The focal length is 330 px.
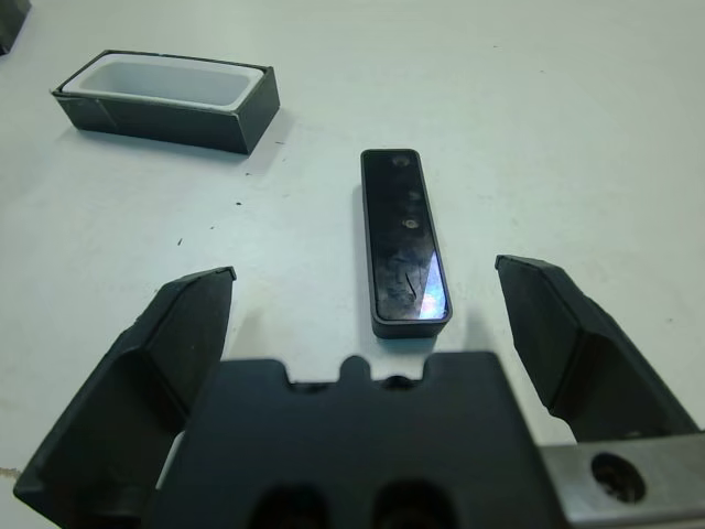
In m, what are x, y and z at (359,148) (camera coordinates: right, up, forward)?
(-0.002, 0.074, 0.181)

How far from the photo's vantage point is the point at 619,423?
66 mm

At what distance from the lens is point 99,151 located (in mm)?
173

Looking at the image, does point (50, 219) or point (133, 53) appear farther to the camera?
point (133, 53)

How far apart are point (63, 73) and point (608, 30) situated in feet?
1.41

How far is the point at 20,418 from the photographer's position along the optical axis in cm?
10.4

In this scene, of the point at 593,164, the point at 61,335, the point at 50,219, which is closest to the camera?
the point at 61,335

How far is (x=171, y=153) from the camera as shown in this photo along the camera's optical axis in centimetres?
17.3

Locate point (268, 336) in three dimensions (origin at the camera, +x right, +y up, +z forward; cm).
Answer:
(-3.6, -2.0, 12.2)

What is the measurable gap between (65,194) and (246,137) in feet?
0.30

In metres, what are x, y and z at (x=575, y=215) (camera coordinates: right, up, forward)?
(0.103, 0.033, 0.159)

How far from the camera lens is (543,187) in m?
0.17

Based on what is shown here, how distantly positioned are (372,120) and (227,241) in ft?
0.37

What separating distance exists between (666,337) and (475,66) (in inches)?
8.14

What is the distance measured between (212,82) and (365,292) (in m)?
0.15

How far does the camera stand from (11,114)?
0.626 feet

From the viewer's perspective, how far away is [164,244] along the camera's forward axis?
5.61 inches

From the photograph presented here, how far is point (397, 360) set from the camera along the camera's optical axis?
119 millimetres

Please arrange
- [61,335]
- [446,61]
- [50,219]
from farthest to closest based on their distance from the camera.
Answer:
[446,61]
[50,219]
[61,335]

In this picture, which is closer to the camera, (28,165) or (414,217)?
(414,217)

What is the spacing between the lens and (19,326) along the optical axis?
0.12 metres

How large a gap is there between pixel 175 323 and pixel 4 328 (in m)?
0.10

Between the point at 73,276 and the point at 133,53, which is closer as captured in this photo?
the point at 73,276
